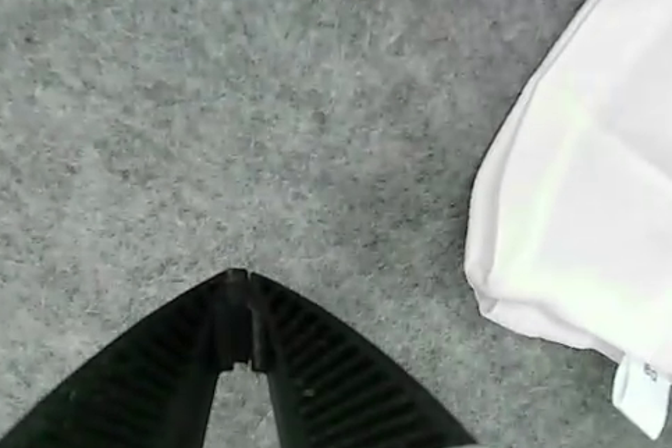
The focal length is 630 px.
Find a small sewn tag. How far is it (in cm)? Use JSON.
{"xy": [643, 395], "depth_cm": 15.5}
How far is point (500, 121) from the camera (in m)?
0.15
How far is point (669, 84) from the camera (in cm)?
14.6
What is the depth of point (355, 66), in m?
0.15
